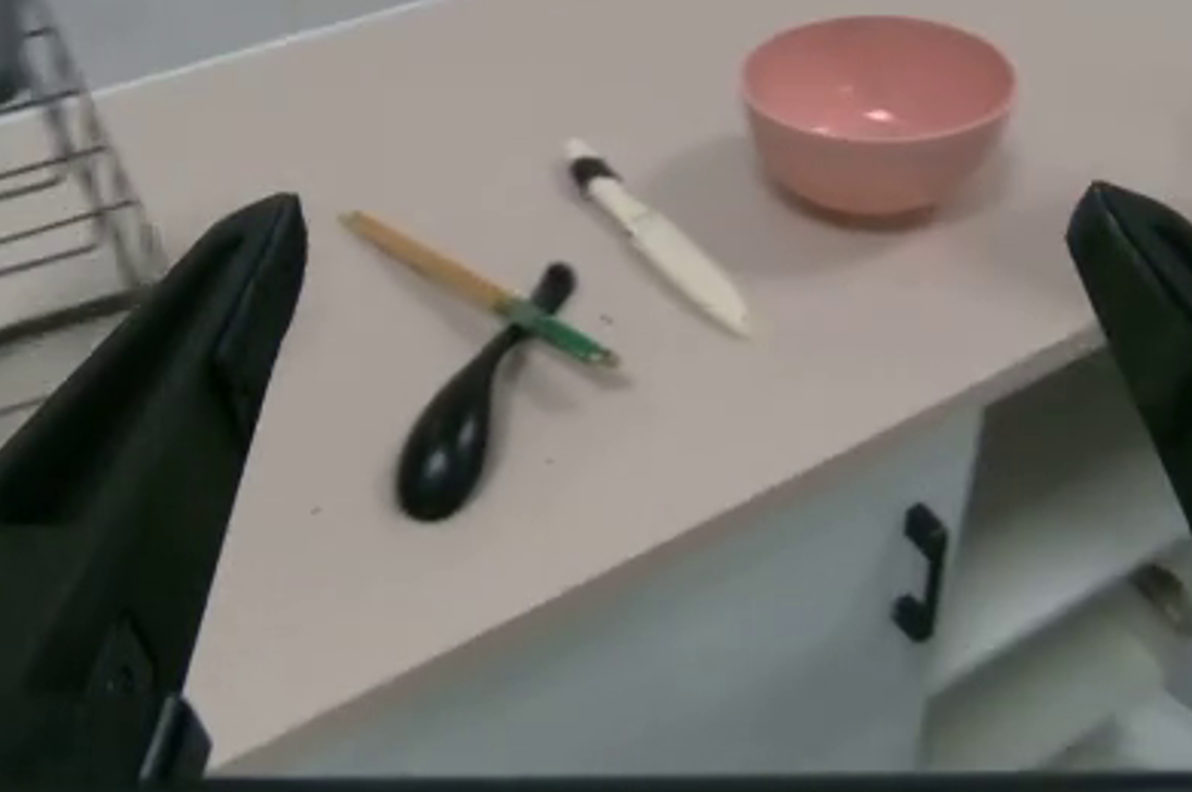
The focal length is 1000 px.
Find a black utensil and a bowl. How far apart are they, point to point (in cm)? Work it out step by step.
Black utensil: at (440, 464), depth ≈ 40.4 cm
Bowl: at (876, 89), depth ≈ 59.1 cm
Difference across the image ≈ 29.5 cm
Depth difference = 59.1 − 40.4 = 18.7 cm
Straight-line distance = √(difference across the image² + depth difference²) = √(29.5² + 18.7²) = 34.9 cm
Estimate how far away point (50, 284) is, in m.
0.57
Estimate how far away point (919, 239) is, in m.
0.53
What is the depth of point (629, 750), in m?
0.48
